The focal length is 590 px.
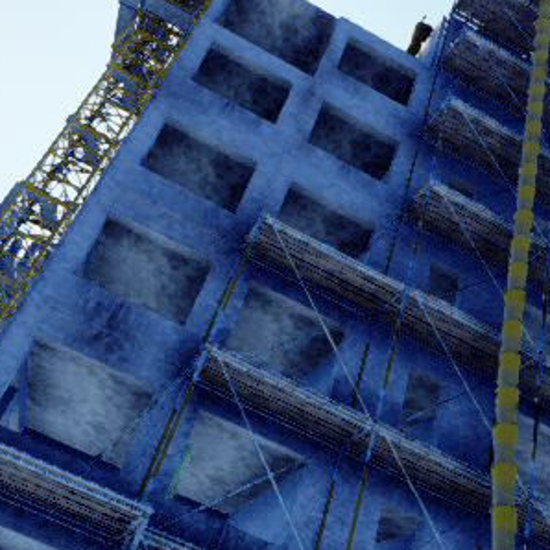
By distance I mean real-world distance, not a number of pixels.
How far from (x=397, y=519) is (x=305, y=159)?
10.9m

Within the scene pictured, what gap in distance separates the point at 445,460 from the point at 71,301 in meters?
9.17

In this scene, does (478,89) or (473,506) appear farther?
(478,89)

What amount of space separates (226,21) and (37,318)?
16.3 meters

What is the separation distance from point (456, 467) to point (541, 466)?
832 cm

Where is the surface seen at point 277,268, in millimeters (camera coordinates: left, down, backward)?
(-23, -63, -15911)

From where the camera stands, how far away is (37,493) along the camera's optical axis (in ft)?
32.3

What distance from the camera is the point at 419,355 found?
16.5 metres

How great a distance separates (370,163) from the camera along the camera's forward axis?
74.5ft

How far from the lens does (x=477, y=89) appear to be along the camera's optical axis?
2426 cm

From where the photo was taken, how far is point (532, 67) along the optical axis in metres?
22.6

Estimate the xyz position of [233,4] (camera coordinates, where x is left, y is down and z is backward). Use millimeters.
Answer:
(1702, -9841, -24287)

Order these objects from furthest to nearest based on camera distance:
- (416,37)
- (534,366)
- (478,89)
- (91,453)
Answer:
(416,37), (478,89), (91,453), (534,366)

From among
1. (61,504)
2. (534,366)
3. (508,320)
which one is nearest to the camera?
(61,504)

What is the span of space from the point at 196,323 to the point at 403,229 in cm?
781

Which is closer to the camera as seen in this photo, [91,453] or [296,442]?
[296,442]

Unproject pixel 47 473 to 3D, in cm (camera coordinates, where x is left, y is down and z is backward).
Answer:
(336, 291, -807)

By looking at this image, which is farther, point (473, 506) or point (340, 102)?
point (340, 102)

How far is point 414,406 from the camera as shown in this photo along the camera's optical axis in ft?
61.7

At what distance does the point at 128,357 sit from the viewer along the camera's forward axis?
13.1 meters

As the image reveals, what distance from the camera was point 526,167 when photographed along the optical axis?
1873cm

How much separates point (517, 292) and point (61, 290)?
1116 centimetres

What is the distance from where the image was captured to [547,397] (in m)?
16.9
